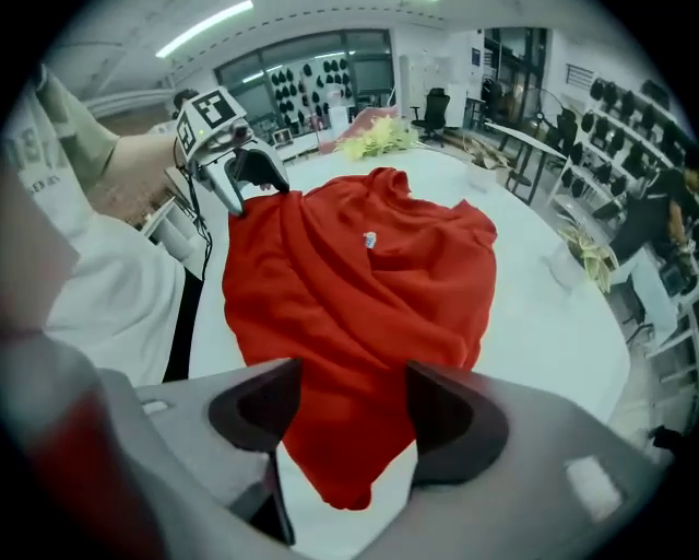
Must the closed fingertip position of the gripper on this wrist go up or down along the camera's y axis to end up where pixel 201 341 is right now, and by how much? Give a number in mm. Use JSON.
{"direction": "down", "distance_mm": 29}

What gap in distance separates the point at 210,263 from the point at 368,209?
0.972 feet

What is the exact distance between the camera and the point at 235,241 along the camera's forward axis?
21.0 centimetres

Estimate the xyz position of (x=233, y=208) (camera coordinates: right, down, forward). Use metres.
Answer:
(-0.161, -0.101, 0.192)

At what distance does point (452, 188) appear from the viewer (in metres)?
0.25

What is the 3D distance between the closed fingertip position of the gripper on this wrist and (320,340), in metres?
0.03

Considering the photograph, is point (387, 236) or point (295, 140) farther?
point (295, 140)

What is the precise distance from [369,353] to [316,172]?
441 millimetres

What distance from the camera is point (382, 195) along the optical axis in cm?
23.0

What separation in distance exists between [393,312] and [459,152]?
3.68 meters

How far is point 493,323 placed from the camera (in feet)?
0.42

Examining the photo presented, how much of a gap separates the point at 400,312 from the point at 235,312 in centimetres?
17.0

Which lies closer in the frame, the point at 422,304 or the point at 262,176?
the point at 422,304

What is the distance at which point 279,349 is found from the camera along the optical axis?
0.422 ft

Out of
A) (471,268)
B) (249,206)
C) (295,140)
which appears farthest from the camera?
(295,140)

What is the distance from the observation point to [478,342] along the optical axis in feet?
0.38

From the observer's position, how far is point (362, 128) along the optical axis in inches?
41.29

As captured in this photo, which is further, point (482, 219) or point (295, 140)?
point (295, 140)

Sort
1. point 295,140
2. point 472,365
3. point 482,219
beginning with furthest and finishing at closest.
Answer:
point 295,140, point 482,219, point 472,365

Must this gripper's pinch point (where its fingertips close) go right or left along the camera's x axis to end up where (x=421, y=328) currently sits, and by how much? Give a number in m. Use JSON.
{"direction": "right", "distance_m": 0.063}

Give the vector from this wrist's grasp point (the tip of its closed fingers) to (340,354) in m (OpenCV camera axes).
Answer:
(0.000, 0.004, 0.013)

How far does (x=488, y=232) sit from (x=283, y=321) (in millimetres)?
244

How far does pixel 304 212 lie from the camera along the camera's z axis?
215mm

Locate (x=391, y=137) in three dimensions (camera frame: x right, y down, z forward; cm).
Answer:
(10.8, -36.1, 33.3)

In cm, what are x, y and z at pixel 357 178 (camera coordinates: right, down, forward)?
(1.6, -18.1, 26.7)

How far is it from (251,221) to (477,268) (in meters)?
0.29

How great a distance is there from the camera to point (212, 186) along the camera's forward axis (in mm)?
179
